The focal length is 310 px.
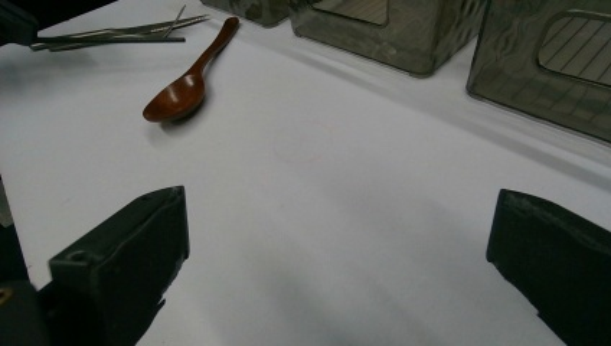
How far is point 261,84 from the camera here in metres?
0.258

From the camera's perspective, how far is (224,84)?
0.883 feet

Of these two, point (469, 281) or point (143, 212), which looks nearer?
point (143, 212)

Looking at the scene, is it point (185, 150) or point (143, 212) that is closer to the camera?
point (143, 212)

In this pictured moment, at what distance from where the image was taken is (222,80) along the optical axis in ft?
0.898

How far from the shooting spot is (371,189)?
17.3cm

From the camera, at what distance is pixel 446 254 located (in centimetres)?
14.3

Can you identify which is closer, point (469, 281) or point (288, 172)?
point (469, 281)

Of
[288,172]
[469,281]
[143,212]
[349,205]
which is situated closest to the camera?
[143,212]

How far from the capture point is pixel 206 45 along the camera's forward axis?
322 millimetres

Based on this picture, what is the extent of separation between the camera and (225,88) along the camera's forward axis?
26.4 centimetres

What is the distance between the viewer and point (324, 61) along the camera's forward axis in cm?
26.2

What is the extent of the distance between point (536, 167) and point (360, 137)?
0.312 ft

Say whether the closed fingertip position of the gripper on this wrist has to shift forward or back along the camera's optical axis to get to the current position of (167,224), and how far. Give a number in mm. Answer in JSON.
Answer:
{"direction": "back", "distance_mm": 39}

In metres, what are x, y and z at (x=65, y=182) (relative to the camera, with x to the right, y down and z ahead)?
(-0.175, 0.007, 0.227)

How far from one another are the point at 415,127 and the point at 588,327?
14.8 centimetres

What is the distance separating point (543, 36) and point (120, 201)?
26.3cm

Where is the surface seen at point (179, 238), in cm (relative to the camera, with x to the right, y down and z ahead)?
(-3.2, 1.7, 7.9)

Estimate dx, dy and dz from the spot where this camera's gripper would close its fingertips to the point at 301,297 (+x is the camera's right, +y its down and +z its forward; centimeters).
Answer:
(-1.0, 5.1, 3.1)

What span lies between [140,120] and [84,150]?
0.048 metres

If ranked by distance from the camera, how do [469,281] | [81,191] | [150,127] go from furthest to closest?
[150,127], [81,191], [469,281]

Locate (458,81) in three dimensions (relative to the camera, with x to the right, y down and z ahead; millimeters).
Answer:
(106, -63, 216)

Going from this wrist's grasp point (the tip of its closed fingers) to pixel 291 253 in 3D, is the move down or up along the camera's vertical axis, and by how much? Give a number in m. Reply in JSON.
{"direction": "down", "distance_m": 0.034}

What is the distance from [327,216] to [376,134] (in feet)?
0.215

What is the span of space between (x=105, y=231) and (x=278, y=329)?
0.098 metres

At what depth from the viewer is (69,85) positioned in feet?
1.064

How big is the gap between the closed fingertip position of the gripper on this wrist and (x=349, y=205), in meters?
0.061
